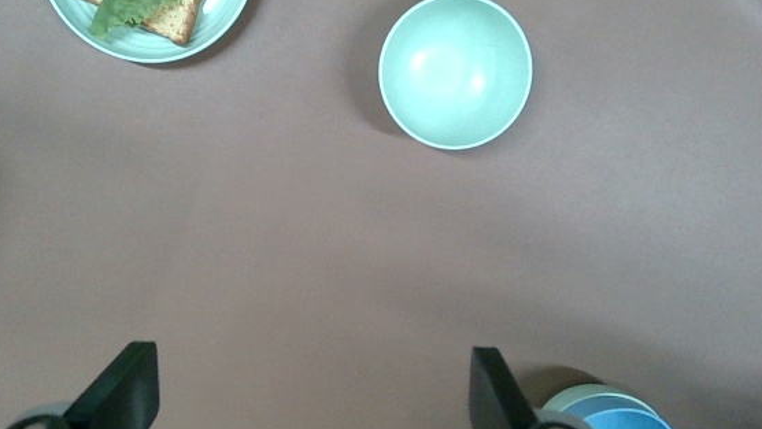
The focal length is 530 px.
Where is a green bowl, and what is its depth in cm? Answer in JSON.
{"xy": [455, 71], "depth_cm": 50.6}
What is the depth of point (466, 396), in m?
0.563
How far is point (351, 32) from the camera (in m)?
0.510
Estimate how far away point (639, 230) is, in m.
0.543
